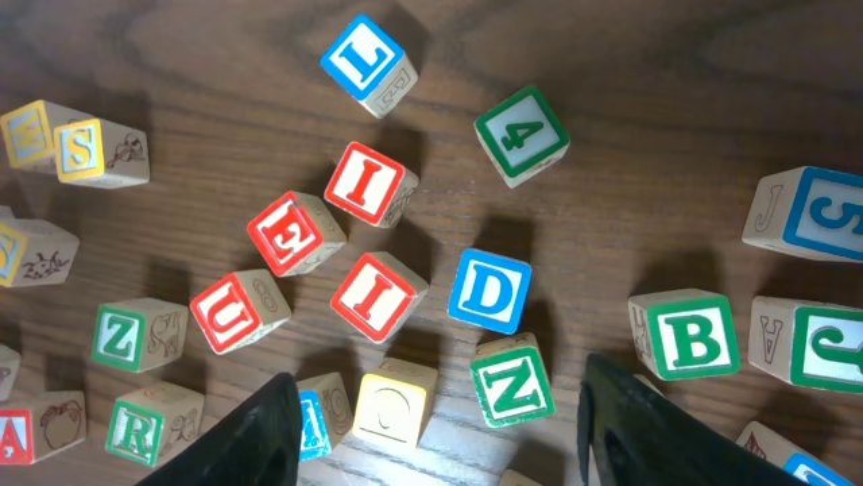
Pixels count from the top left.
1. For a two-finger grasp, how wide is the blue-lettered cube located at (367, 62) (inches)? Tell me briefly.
Best guess: 1.5 inches.
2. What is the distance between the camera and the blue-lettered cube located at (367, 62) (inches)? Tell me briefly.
Roughly 7.7 inches from the viewpoint.
